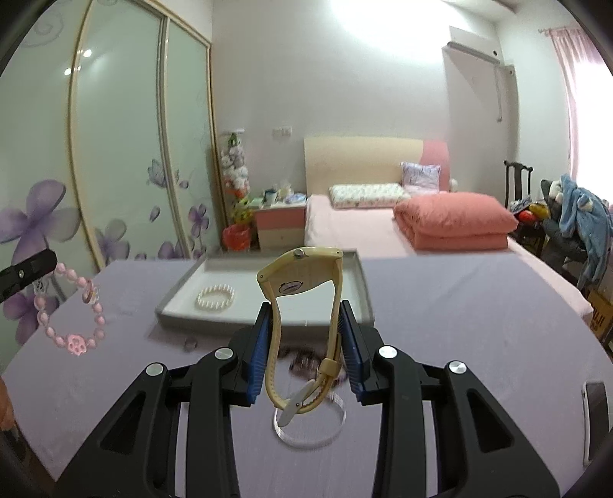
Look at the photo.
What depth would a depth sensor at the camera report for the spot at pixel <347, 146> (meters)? Its depth is about 2.0m.
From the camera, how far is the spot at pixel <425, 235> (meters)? Roughly 1.1m.
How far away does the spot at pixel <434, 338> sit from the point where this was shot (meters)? I'd estimate 0.3m.
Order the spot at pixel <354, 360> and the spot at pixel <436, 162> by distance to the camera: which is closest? The spot at pixel <354, 360> is closest.
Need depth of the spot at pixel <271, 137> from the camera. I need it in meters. 2.1m or so.
